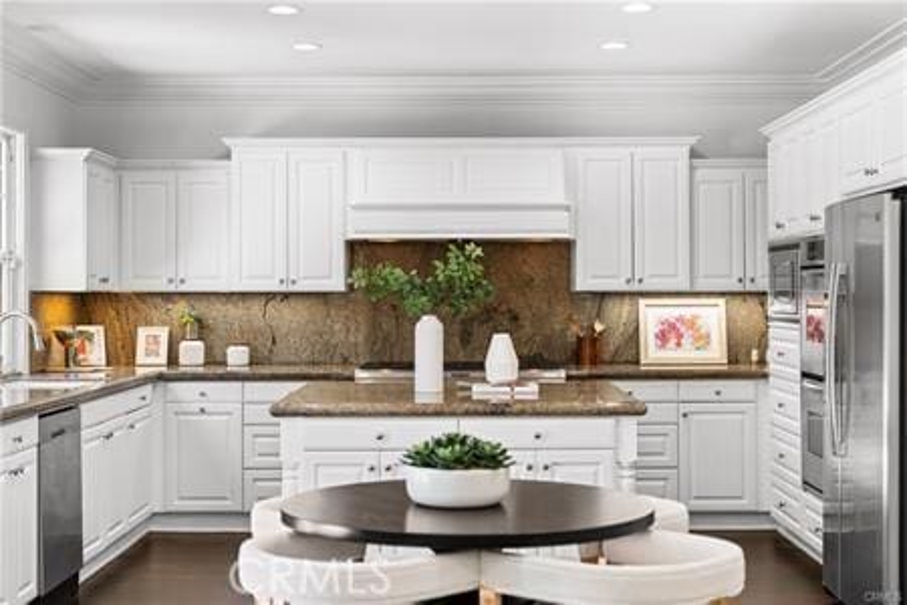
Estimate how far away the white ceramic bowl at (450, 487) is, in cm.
357.8
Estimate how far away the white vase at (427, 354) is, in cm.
553.1
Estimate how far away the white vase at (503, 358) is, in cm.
548.0
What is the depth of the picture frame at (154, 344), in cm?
784.8
